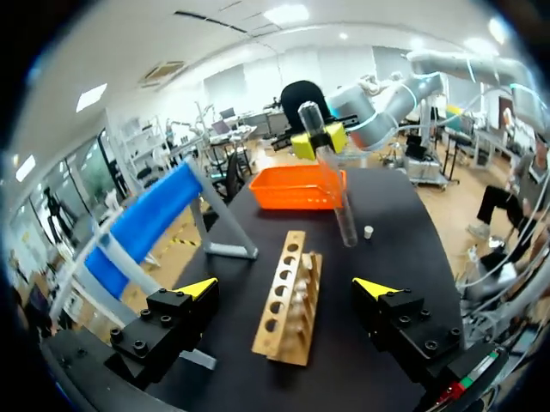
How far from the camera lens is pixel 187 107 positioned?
4.34 metres

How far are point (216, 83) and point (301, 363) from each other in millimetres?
6428

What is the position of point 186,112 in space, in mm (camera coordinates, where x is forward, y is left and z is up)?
(4365, 2969, 3165)

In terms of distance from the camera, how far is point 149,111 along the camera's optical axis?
3197mm

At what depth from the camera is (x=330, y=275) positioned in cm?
36.6

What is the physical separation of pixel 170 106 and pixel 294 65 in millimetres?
3634

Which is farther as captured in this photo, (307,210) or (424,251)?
(307,210)

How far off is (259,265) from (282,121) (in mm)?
3937

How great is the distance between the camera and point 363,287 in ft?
0.28

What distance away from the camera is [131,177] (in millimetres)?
3191

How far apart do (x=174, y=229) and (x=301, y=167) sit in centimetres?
207.9

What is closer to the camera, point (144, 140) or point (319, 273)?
point (319, 273)

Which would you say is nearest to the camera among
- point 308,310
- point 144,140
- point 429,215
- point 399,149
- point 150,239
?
point 150,239

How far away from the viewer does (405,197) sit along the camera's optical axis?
512mm

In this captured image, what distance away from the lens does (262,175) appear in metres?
0.64

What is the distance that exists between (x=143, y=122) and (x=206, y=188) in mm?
4971

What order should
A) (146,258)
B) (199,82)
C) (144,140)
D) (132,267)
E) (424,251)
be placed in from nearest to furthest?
(132,267) → (424,251) → (146,258) → (144,140) → (199,82)

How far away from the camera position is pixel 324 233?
1.538ft

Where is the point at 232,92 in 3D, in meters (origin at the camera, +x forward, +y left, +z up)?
(4.505, 1.570, 3.763)

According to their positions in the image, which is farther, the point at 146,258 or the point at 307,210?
the point at 146,258

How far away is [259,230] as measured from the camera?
52.5 centimetres

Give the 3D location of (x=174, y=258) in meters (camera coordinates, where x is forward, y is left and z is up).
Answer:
(1.622, 1.146, -0.458)

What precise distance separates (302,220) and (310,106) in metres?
0.39
